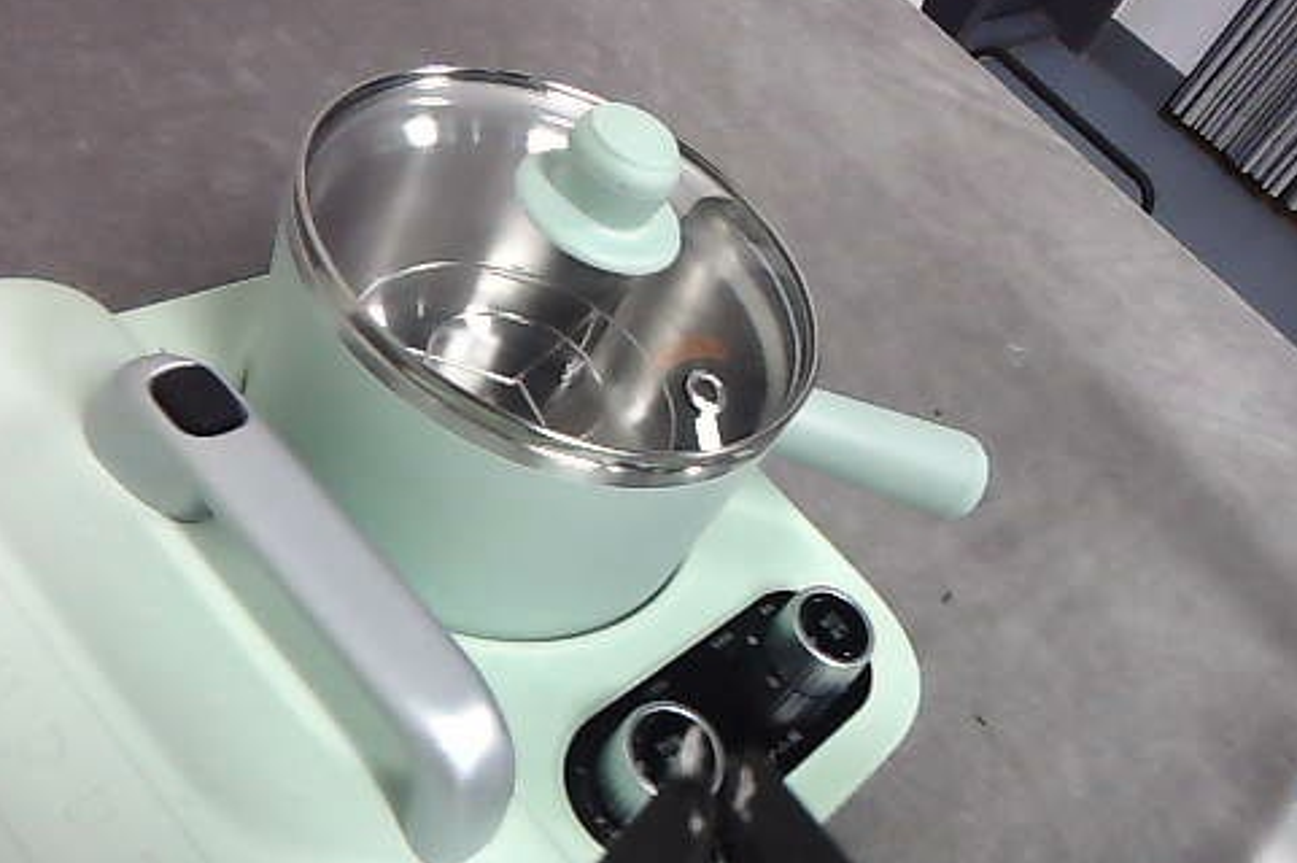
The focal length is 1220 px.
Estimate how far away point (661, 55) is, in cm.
75.6
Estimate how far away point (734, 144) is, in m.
0.728
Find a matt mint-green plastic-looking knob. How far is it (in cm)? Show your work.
Pixel: (597, 195)
Endpoints: (595, 264), (600, 105)
Apparent size = sqrt((600 - 595)^2 + (264 - 105)^2) = 159 px
Real size: about 4.1 cm
Depth = focal length * real size / apparent size = 1220 * 4.1 / 159 = 31.5 cm
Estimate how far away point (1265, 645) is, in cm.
64.0
